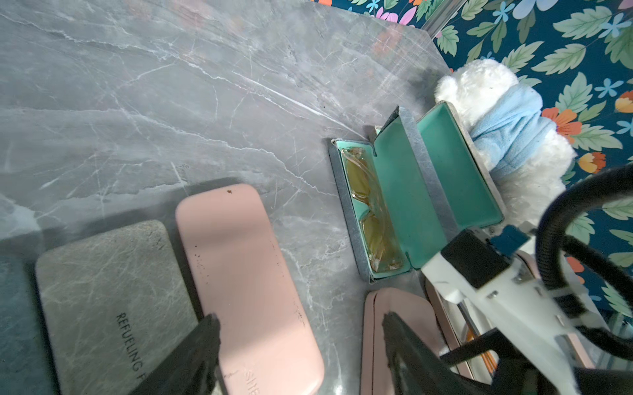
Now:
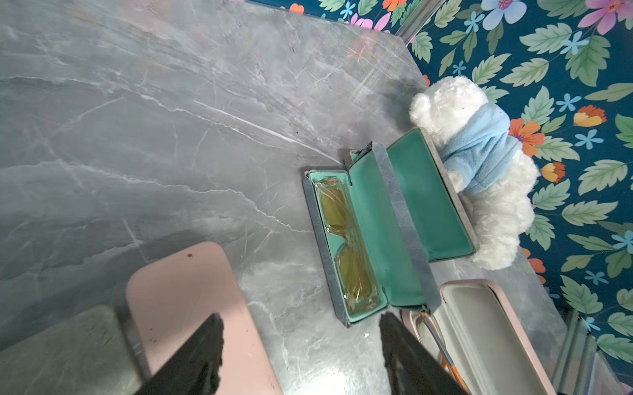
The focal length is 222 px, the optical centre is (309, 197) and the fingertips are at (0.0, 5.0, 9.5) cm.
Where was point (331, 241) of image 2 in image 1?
[356, 205]
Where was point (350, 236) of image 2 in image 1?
[374, 204]
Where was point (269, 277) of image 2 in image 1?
[296, 230]
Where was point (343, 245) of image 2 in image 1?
[367, 211]
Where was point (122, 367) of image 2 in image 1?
[172, 271]
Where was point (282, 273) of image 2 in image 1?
[308, 228]
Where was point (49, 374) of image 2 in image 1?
[116, 263]
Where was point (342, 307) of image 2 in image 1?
[366, 264]
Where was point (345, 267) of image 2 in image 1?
[368, 231]
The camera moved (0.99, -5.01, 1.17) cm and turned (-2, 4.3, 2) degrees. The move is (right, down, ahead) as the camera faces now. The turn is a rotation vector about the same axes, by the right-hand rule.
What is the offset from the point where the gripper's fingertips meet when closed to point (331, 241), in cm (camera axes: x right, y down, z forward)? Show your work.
In image 1: (356, 205)
Lens distortion: small
With the camera's turn undone = (356, 205) rotated by (2, -4.3, -2) degrees = (339, 196)
Disparity in y = 196 − 241 = -45 px
Pixels from centre = 196 − 197 = -1 px
Depth = (focal length × move down − pixels from centre × move ahead) / disparity = (222 × (-5.01) − (-1) × 1.17) / (-45) = (-1112.22 − (-1.17)) / (-45) = -1111.05 / (-45) = 24.7 cm
Right of the camera ≈ 2.5 cm
Down from the camera ≈ 4.7 cm
Offset = (right, down, depth) − fingertips = (2.5, 4.7, 24.7) − (0.0, 5.0, 9.5) = (2.5, -0.3, 15.2) cm
Between the fingers? no
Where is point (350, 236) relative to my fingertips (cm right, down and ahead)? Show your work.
In image 1: (374, 204)
Lens distortion: small
With the camera's turn undone = (374, 204) rotated by (2, -4.3, -2) degrees = (356, 194)
Disparity in y = 194 − 236 = -42 px
Pixels from centre = 194 − 197 = -3 px
Depth = (focal length × move down − pixels from centre × move ahead) / disparity = (222 × (-5.01) − (-3) × 1.17) / (-42) = (-1112.22 − (-3.51)) / (-42) = -1108.71 / (-42) = 26.4 cm
Right of the camera ≈ 5.0 cm
Down from the camera ≈ 4.4 cm
Offset = (right, down, depth) − fingertips = (5.0, 4.4, 26.4) − (0.0, 5.0, 9.5) = (5.0, -0.6, 16.9) cm
Between the fingers? no
